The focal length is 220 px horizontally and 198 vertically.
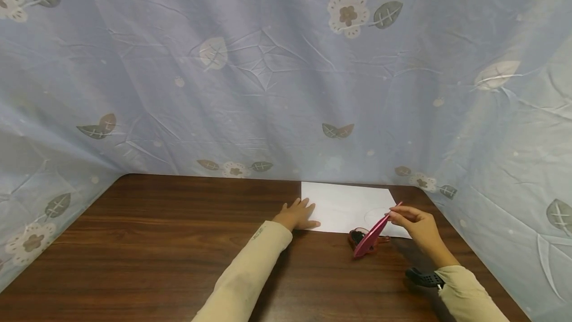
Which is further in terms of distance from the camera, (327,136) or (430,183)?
(430,183)

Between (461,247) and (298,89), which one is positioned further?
(461,247)

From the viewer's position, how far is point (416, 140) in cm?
62.0

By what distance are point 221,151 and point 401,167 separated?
1.876 ft

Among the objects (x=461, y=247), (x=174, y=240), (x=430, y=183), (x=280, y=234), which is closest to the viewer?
(x=280, y=234)

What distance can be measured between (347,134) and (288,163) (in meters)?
0.204

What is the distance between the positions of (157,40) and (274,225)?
0.471 metres

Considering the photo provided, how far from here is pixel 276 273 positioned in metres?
0.466

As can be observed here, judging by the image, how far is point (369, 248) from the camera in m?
0.510

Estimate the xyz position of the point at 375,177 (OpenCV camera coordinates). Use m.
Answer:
(0.304, 0.060, 0.737)

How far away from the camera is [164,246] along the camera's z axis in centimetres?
49.5

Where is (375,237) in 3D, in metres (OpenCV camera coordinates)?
(0.210, 0.199, 0.508)

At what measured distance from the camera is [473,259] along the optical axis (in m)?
0.546

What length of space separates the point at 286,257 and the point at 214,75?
0.485 meters

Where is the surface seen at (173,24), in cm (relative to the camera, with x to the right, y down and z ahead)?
(-21.5, -28.9, 41.6)

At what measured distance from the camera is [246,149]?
0.638 meters

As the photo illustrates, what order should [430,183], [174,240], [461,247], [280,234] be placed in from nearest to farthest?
[280,234] < [174,240] < [461,247] < [430,183]

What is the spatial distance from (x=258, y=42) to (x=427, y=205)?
0.706 meters

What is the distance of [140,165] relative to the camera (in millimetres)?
670

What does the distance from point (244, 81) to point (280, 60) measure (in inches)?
3.83

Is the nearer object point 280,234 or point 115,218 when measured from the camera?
point 280,234

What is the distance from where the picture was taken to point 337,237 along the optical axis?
557mm

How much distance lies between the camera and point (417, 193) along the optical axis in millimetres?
749
